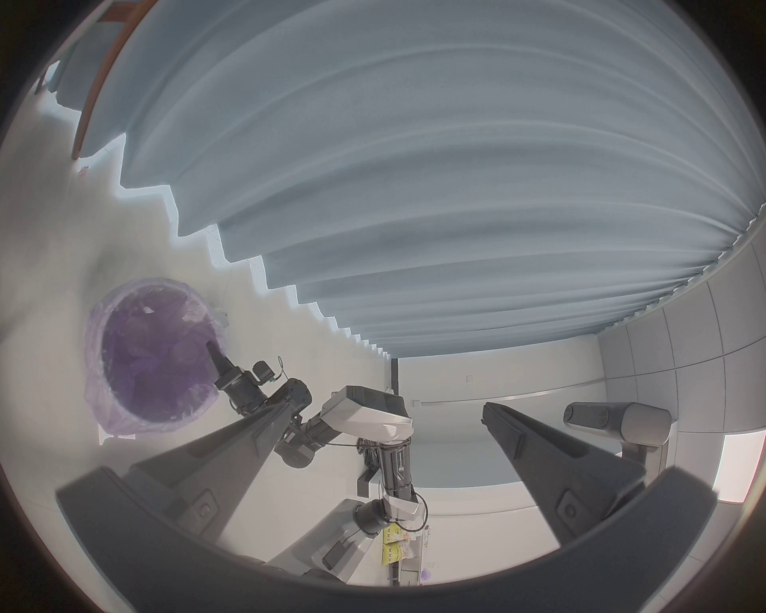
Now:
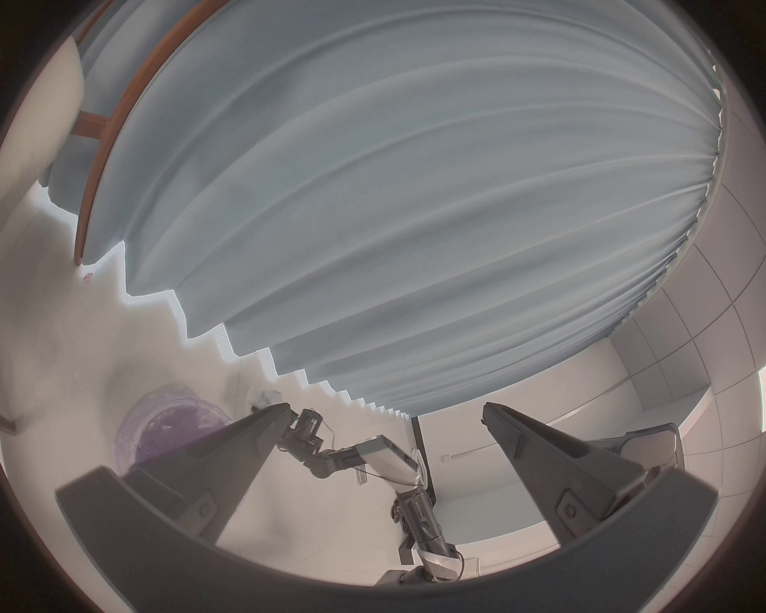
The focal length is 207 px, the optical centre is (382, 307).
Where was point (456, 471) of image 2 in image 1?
[423, 417]
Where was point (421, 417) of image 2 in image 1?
[402, 360]
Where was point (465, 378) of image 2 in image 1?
[453, 330]
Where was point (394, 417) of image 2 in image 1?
[376, 354]
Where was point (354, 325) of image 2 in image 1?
[354, 243]
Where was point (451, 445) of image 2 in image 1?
[424, 393]
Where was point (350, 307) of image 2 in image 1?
[355, 218]
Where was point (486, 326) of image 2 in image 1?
[489, 278]
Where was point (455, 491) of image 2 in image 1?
[421, 435]
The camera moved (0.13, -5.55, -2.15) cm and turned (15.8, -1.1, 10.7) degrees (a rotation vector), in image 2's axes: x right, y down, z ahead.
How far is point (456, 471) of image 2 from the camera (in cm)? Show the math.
In image 1: (423, 417)
Lens distortion: too large to triangulate
Depth ~ 187.9 cm
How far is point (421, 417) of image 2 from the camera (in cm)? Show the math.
In image 1: (402, 360)
Lens distortion: too large to triangulate
Depth ~ 229.8 cm
